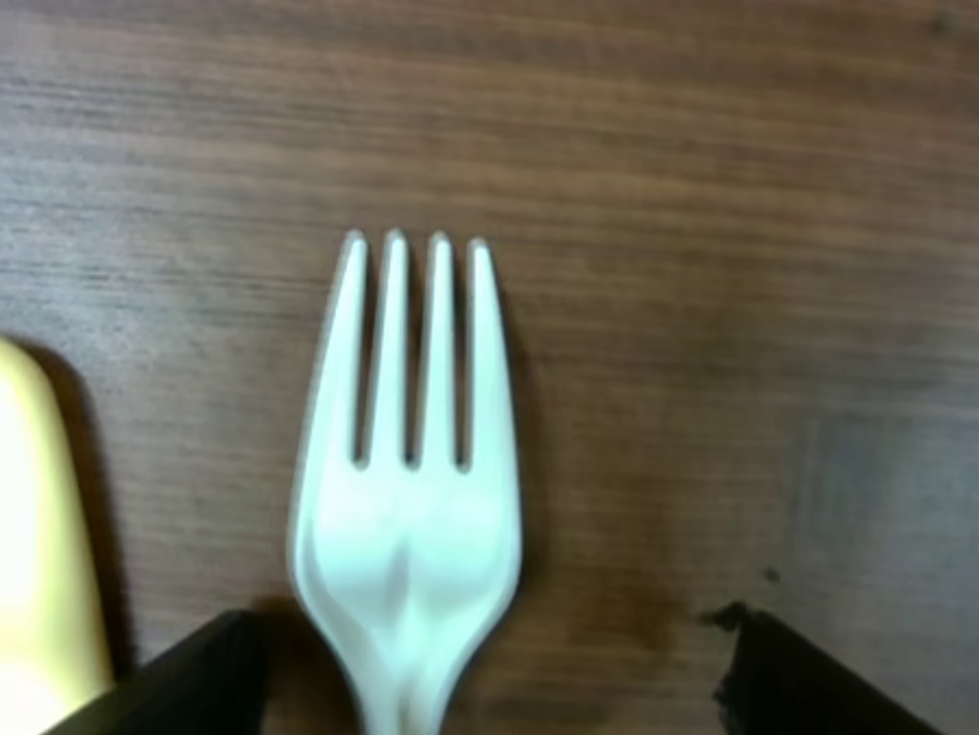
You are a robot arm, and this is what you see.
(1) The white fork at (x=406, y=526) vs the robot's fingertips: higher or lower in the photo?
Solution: Higher
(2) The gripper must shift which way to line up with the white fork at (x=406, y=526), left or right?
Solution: Left
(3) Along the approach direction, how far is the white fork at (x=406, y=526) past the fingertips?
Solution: About 9 mm
